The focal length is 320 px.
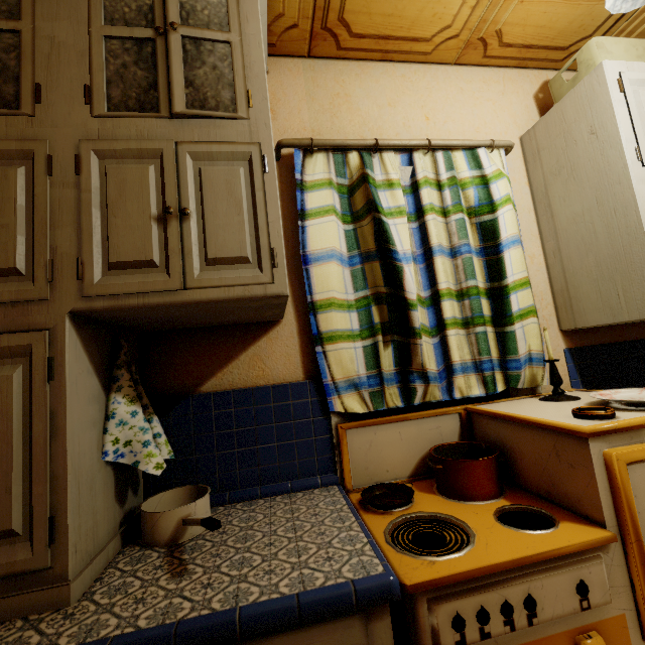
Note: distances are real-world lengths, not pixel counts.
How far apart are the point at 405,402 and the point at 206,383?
2.88ft

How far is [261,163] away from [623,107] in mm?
1552

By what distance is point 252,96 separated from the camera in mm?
1070

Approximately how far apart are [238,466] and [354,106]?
185 cm

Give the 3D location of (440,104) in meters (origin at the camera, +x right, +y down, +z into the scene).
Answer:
(0.66, -1.21, 1.79)

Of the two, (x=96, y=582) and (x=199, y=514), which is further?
(x=199, y=514)

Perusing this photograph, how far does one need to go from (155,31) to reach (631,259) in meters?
1.98

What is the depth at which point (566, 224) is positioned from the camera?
5.30 ft

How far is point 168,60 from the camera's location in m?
1.02

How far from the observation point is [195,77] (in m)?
1.04

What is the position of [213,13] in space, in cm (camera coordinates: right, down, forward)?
(-37, -105, 109)

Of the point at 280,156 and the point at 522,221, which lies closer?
the point at 280,156

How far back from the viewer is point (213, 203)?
1.00m

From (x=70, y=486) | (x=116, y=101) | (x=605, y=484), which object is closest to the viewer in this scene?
(x=70, y=486)

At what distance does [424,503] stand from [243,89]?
5.18 feet

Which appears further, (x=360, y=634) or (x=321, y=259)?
(x=321, y=259)

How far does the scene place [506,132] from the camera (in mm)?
1839

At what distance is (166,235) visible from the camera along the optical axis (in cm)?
95

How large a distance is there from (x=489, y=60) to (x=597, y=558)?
93.0 inches

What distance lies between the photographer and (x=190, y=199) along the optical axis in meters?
0.99

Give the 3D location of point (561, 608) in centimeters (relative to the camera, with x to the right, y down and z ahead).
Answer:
(62, 74, 84)

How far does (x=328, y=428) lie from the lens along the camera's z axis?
142 cm

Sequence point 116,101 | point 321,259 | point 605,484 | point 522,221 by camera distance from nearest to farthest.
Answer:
point 605,484 → point 116,101 → point 321,259 → point 522,221
